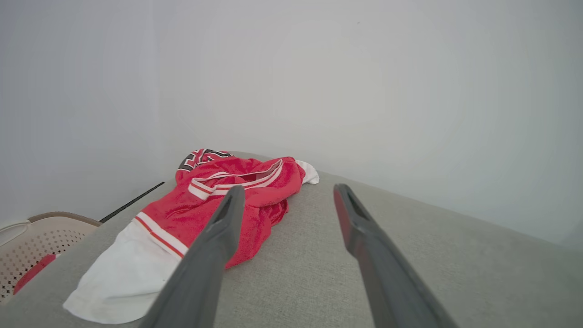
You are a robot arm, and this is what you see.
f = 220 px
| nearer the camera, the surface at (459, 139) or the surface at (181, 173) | The surface at (181, 173) |
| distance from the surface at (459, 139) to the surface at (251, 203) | 599 millimetres |
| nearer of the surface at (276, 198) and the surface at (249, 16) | The surface at (276, 198) |
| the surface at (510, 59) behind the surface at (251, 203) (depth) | 230 millimetres |
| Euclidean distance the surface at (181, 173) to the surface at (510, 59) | 756 millimetres |
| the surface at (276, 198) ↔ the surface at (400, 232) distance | 215 millimetres |
